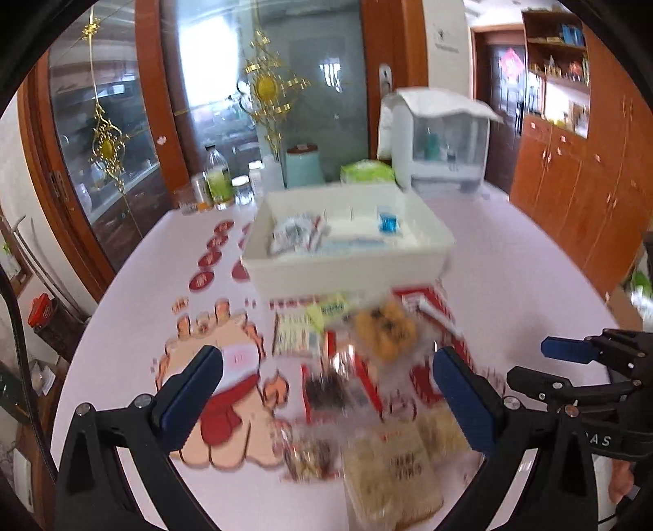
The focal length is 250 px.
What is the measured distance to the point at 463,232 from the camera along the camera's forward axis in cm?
50.4

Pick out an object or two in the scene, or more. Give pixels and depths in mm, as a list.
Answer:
- white bin (346,278): 361 mm
- pink tablecloth (509,253): 438 mm
- white covered appliance (445,143): 530 mm
- teal canister (304,167): 629 mm
- green tissue pack (368,171): 637 mm
- dark pack (330,388): 264 mm

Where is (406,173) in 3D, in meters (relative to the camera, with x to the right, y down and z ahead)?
(0.211, -0.266, 0.586)

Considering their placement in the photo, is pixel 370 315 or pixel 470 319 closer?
pixel 370 315

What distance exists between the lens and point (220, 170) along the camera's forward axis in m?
0.627

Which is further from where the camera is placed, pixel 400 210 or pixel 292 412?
pixel 400 210

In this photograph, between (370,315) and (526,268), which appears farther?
(526,268)

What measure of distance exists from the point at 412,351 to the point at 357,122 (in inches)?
26.99

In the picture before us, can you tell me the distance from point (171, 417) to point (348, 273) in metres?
0.309

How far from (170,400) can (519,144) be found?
325.6 centimetres

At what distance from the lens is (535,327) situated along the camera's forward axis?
29.8 cm

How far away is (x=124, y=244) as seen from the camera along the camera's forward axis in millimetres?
1217

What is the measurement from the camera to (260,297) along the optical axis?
0.384 meters

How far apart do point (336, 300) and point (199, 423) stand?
25.9 centimetres

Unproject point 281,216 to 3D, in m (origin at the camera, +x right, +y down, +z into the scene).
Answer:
(-0.096, -0.134, 0.541)

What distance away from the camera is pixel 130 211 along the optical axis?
1.307m

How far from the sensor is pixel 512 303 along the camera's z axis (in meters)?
0.341

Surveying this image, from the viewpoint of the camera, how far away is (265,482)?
0.643 feet
